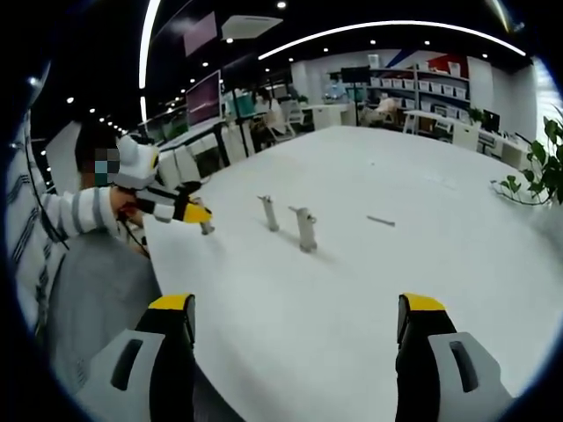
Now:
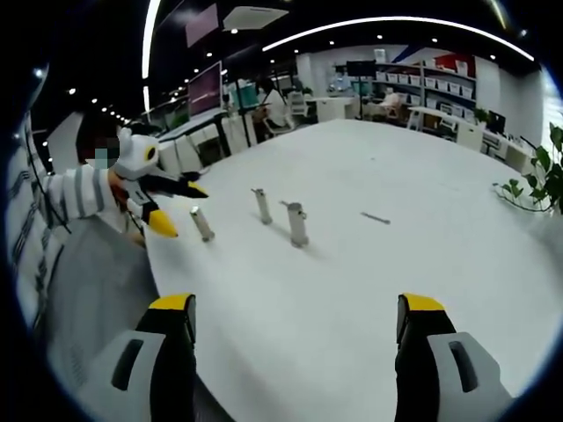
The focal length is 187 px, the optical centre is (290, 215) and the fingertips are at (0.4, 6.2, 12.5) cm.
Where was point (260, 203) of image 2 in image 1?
[267, 210]
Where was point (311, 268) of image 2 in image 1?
[318, 273]
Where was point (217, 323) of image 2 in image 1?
[217, 326]
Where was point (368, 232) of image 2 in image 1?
[373, 235]
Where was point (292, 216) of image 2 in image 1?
[301, 221]
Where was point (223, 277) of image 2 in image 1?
[231, 283]
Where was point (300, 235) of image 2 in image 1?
[309, 240]
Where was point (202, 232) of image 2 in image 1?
[208, 239]
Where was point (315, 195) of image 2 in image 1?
[319, 200]
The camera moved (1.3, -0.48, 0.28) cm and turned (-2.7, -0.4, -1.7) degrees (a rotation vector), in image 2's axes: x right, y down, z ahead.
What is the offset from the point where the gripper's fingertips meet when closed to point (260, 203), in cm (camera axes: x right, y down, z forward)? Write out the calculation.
In image 1: (267, 210)
Lens distortion: small
Corrected for the turn = (267, 210) rotated by (2.7, 0.4, 1.7) degrees = (269, 201)
Parallax in x = 269 − 260 = 9 px, too small to triangulate
Depth ≈ 29.6 cm
Right of the camera = (x − centre x) × depth ÷ focal length = (260 − 290) × 29.6 ÷ 187 = -4.7 cm
Down from the camera = (y − centre y) × depth ÷ focal length = (203 − 215) × 29.6 ÷ 187 = -1.9 cm
Offset = (right, down, depth) − fingertips = (-4.7, -1.9, 29.6) − (0.4, 6.2, 12.5) = (-5.1, -8.1, 17.1) cm
Would closing now pinch that exact spot? no
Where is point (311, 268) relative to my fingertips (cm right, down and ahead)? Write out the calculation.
In image 1: (318, 273)
Lens distortion: small
Corrected for the turn = (318, 273) rotated by (2.7, 0.4, 1.7) degrees = (317, 264)
Parallax in x = 317 − 311 = 6 px, too small to triangulate
Depth ≈ 23.6 cm
Right of the camera ≈ 2.8 cm
Down from the camera ≈ 7.0 cm
Offset = (right, down, depth) − fingertips = (2.8, 7.0, 23.6) − (0.4, 6.2, 12.5) = (2.4, 0.8, 11.1) cm
Would closing now pinch that exact spot? no
